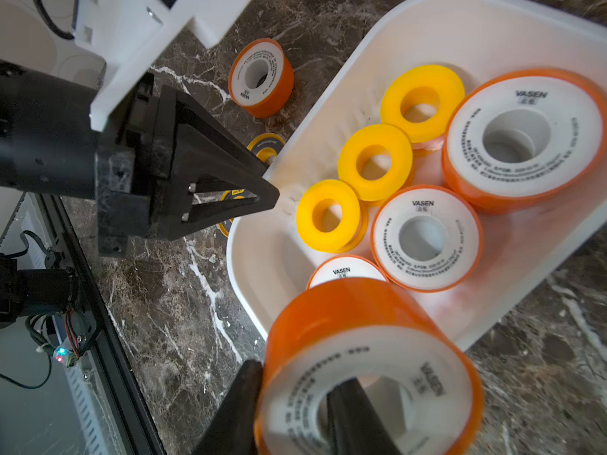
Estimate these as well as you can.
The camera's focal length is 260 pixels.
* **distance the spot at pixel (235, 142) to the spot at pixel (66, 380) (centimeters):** 47.1
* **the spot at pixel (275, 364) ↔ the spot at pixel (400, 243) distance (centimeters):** 14.6
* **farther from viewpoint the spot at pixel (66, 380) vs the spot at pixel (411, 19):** spot at pixel (66, 380)
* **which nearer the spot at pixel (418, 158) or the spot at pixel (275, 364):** spot at pixel (275, 364)
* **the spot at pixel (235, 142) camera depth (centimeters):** 17.7
